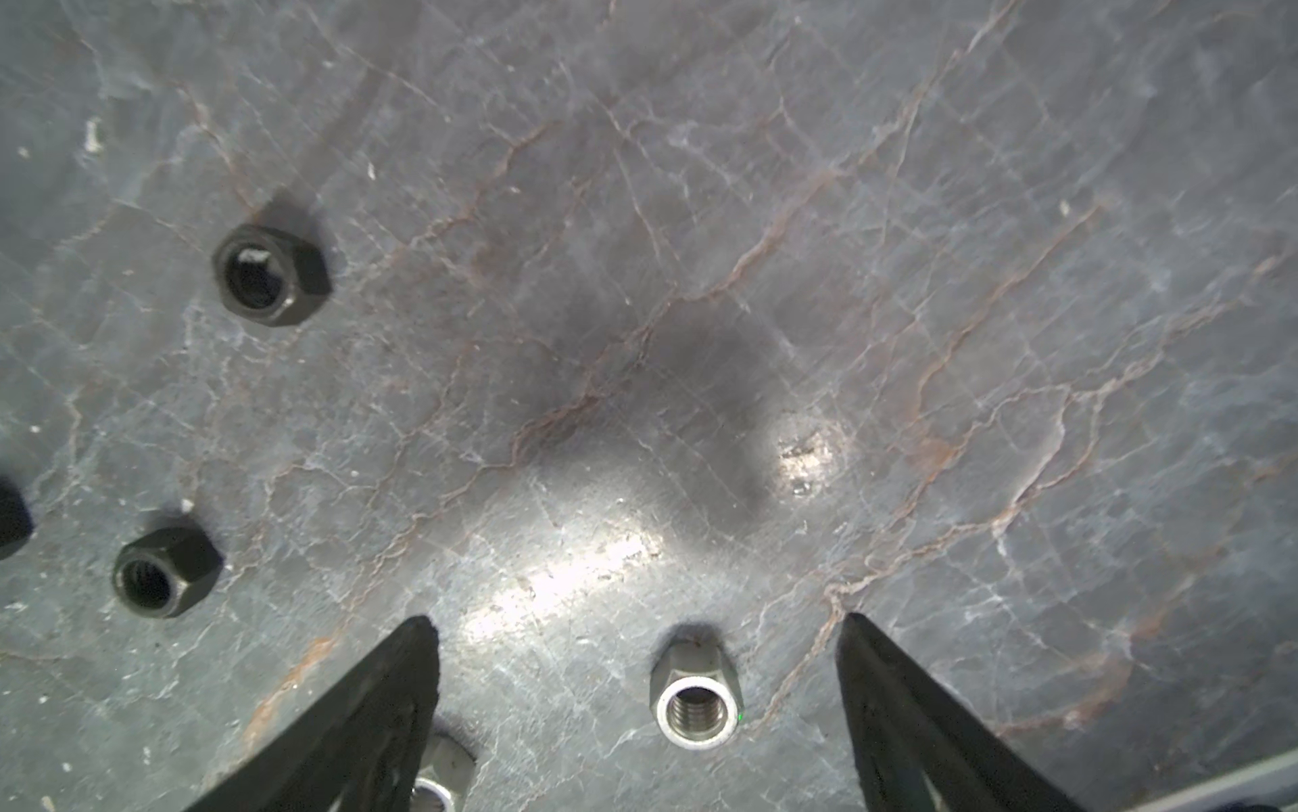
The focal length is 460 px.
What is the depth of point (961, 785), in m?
0.060
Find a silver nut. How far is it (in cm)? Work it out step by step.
Location: (696, 700)
Edge pixels: (650, 695), (741, 695)
Apparent size = 741 − 650 = 91 px
Real size ≈ 2.5 cm
Depth = focal length × real size ÷ apparent size = 460 × 2.5 ÷ 91 = 12.6 cm
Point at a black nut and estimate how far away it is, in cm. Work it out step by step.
Location: (272, 277)
Edge pixels: (255, 321), (285, 232)
Apparent size = √((285 − 255)² + (321 − 232)²) = 94 px
Real size ≈ 2.2 cm
Depth = focal length × real size ÷ apparent size = 460 × 2.2 ÷ 94 = 10.8 cm
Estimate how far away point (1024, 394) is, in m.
0.119
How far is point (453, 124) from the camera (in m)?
0.112
